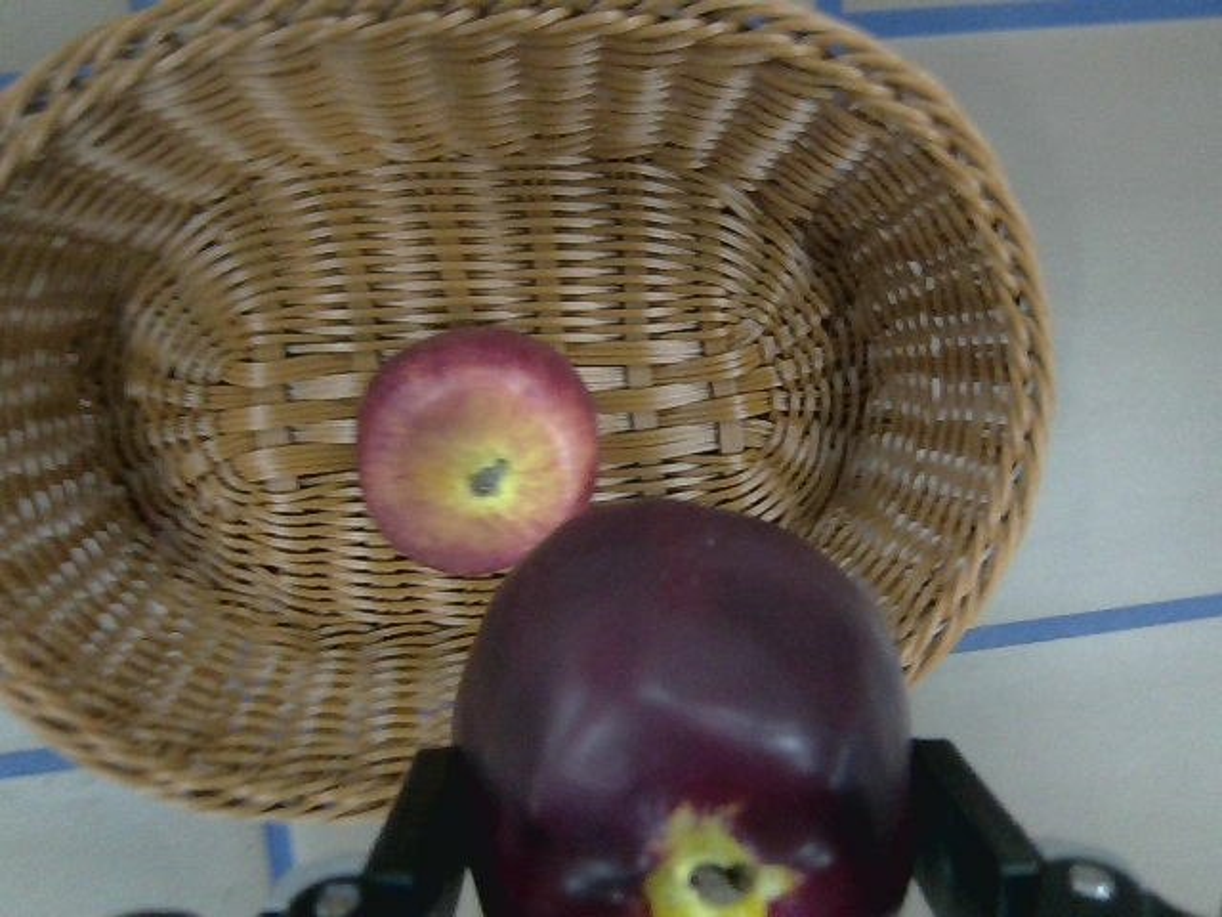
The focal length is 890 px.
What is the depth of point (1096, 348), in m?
0.35
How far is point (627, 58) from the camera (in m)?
0.26
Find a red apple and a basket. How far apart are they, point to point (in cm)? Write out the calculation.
Red apple: at (478, 428), depth ~ 25.1 cm
Basket: at (760, 230), depth ~ 32.4 cm
Offset across the image ~ 11.9 cm
Depth offset = 32.4 - 25.1 = 7.3 cm
Distance = sqrt(offset across the image**2 + depth offset**2) = sqrt(11.9**2 + 7.3**2) = 14.0 cm
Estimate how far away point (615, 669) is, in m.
0.13
